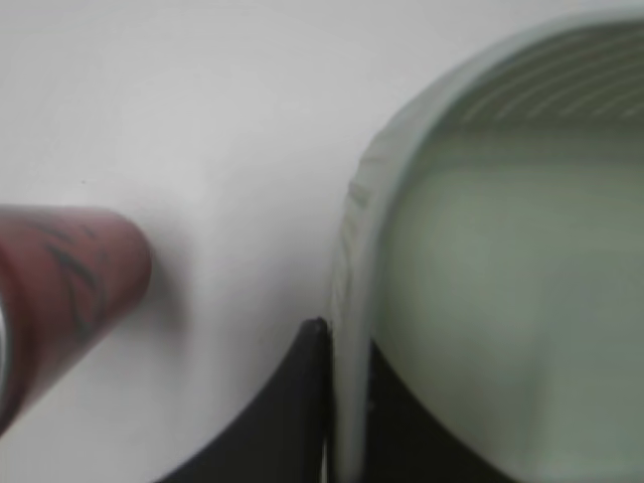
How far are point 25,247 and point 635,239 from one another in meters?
0.206

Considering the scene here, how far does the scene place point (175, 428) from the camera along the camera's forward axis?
221 mm

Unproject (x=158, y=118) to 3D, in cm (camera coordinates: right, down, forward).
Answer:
(-7.0, -4.6, 21.4)

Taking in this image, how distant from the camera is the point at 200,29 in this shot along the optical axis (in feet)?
0.707

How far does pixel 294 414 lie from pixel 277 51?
0.178 metres

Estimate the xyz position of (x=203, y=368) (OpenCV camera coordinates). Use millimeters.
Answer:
(-53, 64, 222)

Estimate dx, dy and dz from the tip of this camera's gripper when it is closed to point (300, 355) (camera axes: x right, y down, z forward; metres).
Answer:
(-0.007, -0.009, -0.022)

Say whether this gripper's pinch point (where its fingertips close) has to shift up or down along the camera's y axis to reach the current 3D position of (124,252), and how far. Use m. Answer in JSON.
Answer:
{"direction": "up", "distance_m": 0.026}

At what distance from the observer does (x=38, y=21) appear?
20.5 cm

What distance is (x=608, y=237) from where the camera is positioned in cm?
19.5

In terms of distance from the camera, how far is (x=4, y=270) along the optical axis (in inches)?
3.68

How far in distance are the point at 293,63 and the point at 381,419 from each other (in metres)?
0.179

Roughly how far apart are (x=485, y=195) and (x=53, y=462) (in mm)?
211

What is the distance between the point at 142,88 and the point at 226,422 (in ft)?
0.496

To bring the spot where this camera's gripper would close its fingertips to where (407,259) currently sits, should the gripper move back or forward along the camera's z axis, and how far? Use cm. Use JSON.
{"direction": "forward", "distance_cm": 7.0}

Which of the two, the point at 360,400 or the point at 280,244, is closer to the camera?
the point at 360,400

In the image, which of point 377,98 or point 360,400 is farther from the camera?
point 377,98

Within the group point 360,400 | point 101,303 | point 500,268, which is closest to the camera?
point 360,400

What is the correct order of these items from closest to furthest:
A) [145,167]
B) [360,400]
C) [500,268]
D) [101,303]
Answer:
[360,400]
[101,303]
[500,268]
[145,167]

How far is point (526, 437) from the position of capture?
19.9cm

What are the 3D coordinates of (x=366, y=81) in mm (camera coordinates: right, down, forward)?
(21, -66, 228)

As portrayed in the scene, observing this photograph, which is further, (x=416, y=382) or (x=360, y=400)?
(x=416, y=382)

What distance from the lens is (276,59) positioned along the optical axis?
0.221m

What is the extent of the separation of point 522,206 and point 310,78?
106 mm

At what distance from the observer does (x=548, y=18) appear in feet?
0.769

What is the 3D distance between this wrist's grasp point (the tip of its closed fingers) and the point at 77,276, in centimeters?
6.6

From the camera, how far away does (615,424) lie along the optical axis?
20.2cm
